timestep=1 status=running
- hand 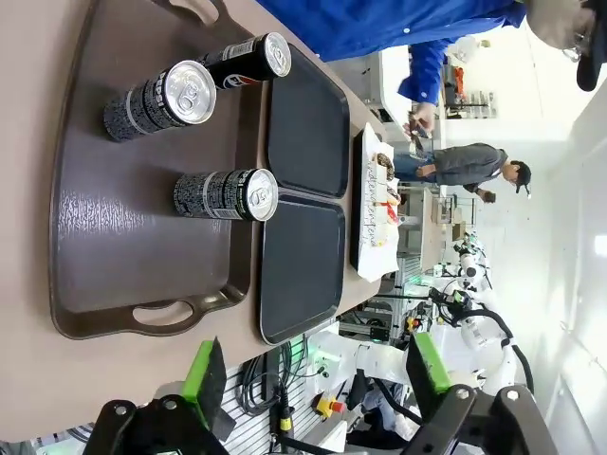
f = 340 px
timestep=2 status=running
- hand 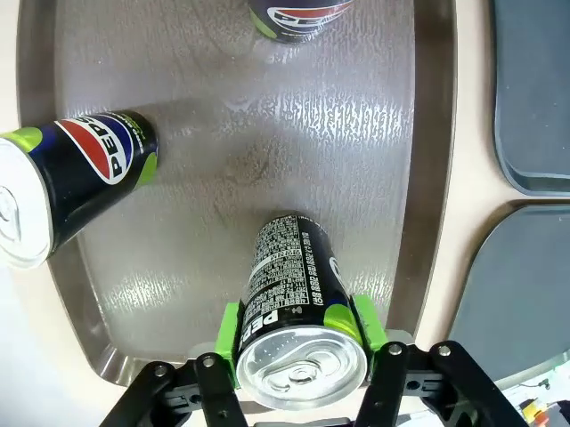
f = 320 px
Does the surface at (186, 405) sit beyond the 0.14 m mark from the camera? no
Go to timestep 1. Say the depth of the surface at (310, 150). approximately 0.67 m
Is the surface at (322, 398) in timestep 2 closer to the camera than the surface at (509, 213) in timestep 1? yes
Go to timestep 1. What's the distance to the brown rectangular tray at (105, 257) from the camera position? approximately 0.30 m
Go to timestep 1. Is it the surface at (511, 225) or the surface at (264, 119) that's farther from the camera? the surface at (511, 225)
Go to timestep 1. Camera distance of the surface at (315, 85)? approximately 0.67 m
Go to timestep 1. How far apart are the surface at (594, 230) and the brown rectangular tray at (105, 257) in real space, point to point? approximately 3.80 m
